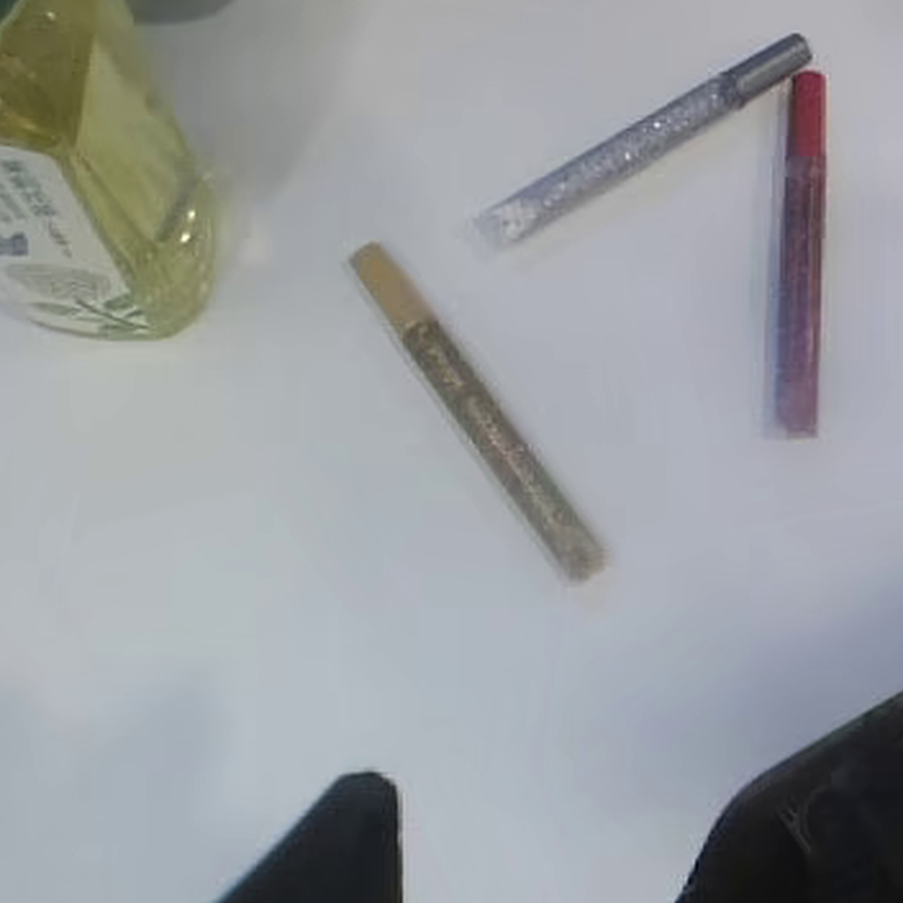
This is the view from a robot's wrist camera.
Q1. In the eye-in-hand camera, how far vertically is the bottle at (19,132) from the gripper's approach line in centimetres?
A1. 5.2 cm up

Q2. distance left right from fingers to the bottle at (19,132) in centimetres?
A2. 13.2 cm left

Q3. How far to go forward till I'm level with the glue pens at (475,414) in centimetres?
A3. 29.0 cm

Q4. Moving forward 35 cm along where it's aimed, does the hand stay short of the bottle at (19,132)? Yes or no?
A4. no

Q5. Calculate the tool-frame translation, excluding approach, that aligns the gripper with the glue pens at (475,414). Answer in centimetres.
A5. 4.0 cm left, 4.0 cm down

